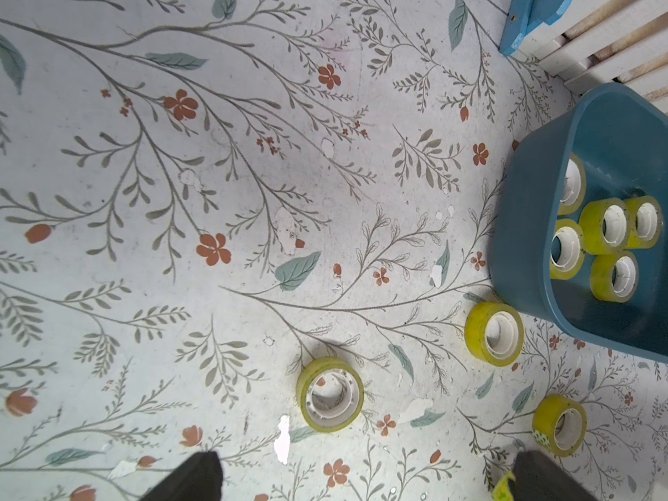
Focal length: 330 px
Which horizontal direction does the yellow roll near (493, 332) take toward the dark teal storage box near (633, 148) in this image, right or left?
Right.
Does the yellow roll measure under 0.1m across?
Yes.
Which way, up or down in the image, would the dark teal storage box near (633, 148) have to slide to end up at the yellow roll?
Down.
